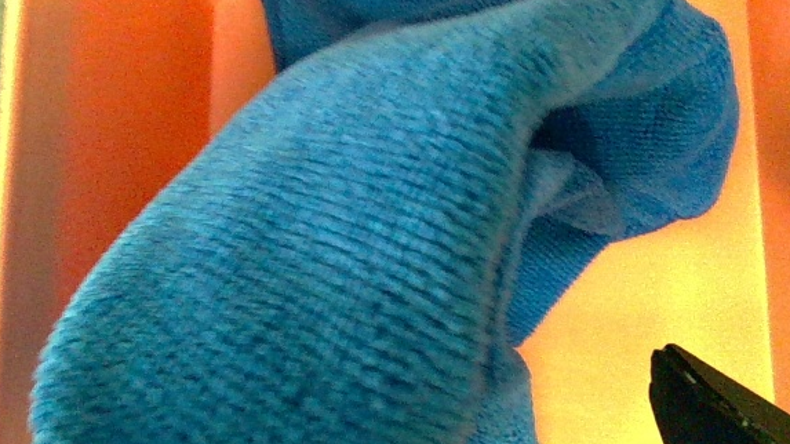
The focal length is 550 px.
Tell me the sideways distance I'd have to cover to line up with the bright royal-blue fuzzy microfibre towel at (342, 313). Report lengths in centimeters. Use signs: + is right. -1.1
